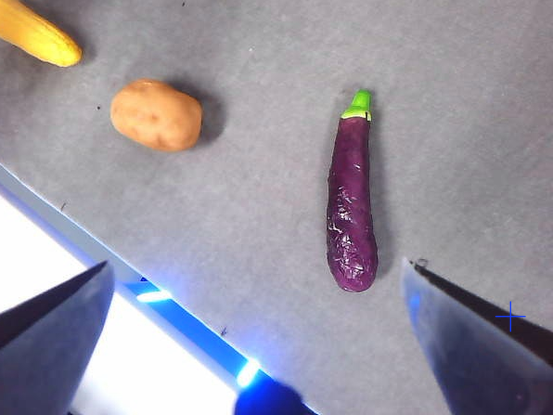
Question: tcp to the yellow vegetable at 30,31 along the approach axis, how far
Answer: 348 mm.

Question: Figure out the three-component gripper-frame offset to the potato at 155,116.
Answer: 94 mm to the left / 0 mm up / 252 mm forward.

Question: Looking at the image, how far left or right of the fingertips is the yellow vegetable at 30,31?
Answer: 239 mm to the left.

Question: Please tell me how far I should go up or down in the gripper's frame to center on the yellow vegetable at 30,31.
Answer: 70 mm up.

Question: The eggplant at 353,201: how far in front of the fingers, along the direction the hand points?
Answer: 200 mm.

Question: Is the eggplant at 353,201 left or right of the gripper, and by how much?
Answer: 74 mm to the right.

